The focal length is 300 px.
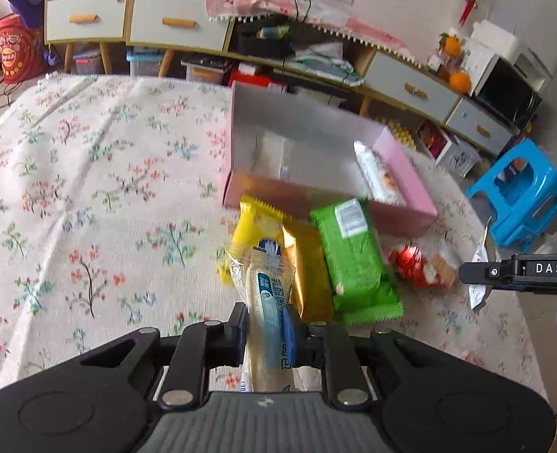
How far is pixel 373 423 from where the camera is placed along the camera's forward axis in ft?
0.16

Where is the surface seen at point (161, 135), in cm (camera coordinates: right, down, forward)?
(-13.5, -10.9, 31.9)

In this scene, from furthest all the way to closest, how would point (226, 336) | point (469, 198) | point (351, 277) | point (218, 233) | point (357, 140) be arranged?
point (469, 198), point (357, 140), point (218, 233), point (351, 277), point (226, 336)

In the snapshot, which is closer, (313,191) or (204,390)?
(204,390)

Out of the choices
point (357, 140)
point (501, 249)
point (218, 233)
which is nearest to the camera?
point (218, 233)

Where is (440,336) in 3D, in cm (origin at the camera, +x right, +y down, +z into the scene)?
(16.9, 11.1, 25.9)

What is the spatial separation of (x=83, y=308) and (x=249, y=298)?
0.421 feet

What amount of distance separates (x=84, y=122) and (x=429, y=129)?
1.57 m

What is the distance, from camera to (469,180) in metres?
1.37

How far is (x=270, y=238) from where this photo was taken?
239mm

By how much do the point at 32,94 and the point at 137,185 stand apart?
0.988 ft

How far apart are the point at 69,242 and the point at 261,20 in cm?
97.5

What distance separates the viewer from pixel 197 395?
58 millimetres

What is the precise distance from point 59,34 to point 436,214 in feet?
4.37

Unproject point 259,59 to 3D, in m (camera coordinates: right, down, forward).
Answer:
(-0.064, -0.614, 0.971)

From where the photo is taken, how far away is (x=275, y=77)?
1.03 metres

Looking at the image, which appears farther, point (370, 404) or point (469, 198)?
point (469, 198)

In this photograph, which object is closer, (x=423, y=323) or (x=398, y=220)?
(x=423, y=323)

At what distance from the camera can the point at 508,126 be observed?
116.6 cm

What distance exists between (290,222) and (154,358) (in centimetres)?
18.6

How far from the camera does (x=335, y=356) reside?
3.11 inches

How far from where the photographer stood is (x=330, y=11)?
34.83 inches

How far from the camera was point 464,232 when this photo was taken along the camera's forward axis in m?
0.40
